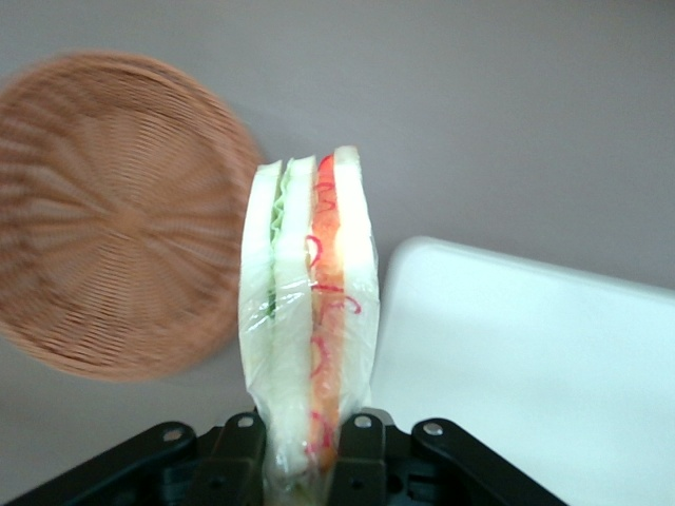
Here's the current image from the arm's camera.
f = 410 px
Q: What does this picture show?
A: A robot gripper holds a plastic-wrapped sandwich between a round wicker basket and a white tray-like object.
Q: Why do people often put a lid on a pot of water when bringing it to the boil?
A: A lid traps heat, so the water boils sooner.
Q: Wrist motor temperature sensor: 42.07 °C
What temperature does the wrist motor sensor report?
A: The wrist motor sensor reports 42.07 °C.
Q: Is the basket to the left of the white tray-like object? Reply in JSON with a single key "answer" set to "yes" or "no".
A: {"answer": "yes"}
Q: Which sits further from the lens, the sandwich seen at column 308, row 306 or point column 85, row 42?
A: Point column 85, row 42
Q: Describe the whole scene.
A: A black gripper holds a wrapped sandwich with white bread and green and orange-red layers above a plain grey surface. A round, reddish-brown woven basket is on the left, and a white, rounded-corner tray or board is on the right.
